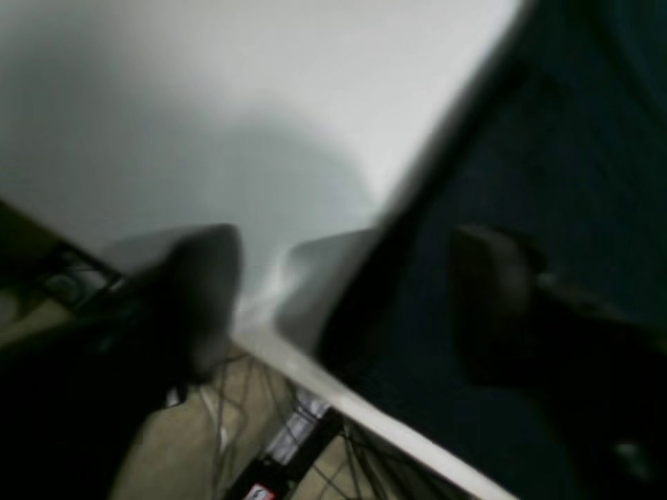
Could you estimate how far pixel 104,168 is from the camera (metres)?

0.112

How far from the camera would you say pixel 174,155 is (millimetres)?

117

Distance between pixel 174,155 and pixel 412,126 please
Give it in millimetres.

83

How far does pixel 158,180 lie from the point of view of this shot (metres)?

0.116

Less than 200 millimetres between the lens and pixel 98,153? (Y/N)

Y

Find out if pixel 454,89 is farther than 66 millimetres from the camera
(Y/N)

Y

